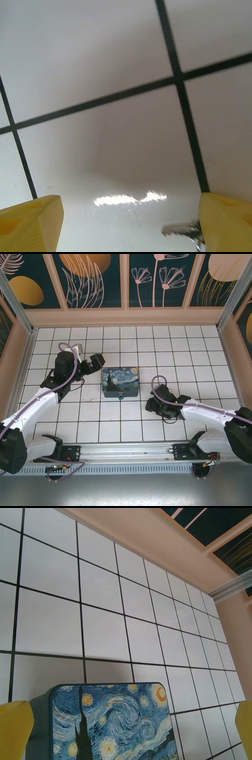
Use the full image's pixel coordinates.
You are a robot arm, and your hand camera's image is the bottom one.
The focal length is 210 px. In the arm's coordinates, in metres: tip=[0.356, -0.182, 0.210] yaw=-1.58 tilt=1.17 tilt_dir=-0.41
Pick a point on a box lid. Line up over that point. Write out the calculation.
Box lid: pixel (116, 723)
Where the gripper would land: (6, 739)
Error right in the picture ~ 0.088 m
Error up in the picture ~ 0.017 m
Picture right, in the arm's axes = (cos(yaw), sin(yaw)) = (cos(-1.58), sin(-1.58)) = (-0.009, -1.000)
Picture up, in the arm's axes = (-sin(yaw), cos(yaw)) = (1.000, -0.009)
Move = error right * picture right + error up * picture up = 0.088 * (-0.009, -1.000) + 0.017 * (1.000, -0.009) = (0.016, -0.088) m
Goal = tip + move = (0.356, -0.182) + (0.016, -0.088) = (0.372, -0.270) m
Length of the move = sqrt(0.016**2 + (-0.088)**2) = 0.089 m
Already lined up (within 0.02 m)? 0.089 >= 0.02, so no
